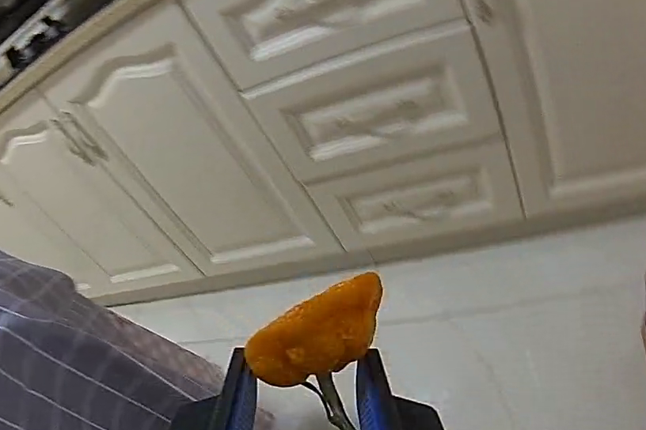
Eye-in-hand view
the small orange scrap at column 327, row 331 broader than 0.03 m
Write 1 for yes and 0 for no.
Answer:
0
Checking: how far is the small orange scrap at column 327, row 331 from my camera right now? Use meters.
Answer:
Approximately 0.108 m.
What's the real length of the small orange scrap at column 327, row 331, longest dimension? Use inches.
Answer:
About 1.4 in.
